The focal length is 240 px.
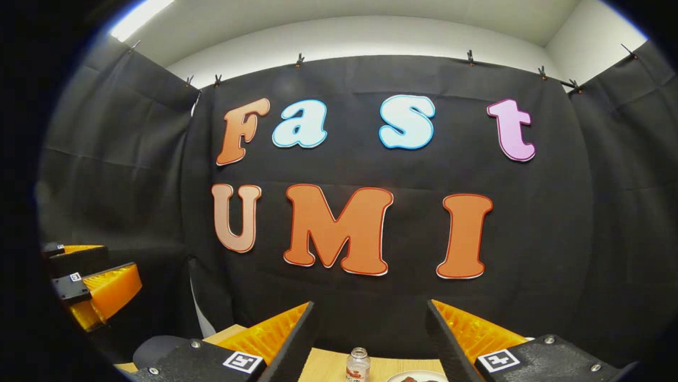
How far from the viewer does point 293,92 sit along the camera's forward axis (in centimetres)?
86.9

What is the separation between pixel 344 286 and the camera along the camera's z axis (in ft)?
2.349

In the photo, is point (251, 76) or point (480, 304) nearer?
point (480, 304)

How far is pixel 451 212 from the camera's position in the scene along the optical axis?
2.160 feet

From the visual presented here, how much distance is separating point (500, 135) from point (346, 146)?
1.823 ft

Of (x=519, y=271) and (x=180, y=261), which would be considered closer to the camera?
(x=519, y=271)

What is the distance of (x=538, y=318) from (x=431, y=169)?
795 mm

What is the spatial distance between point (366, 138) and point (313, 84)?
1.195ft

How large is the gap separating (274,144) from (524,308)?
119.0 centimetres

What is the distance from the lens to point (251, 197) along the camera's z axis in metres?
0.853

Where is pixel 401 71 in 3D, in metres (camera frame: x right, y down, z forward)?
(0.228, -0.545, 0.782)

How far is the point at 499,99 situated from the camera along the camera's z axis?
0.663 metres

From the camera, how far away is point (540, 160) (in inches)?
23.07

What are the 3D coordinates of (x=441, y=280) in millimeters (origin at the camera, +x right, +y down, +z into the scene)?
(321, 328, 633)

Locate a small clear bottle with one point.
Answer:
(357,370)

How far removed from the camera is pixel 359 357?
422 millimetres

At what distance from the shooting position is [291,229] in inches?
31.19

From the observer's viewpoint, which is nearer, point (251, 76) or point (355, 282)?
point (355, 282)
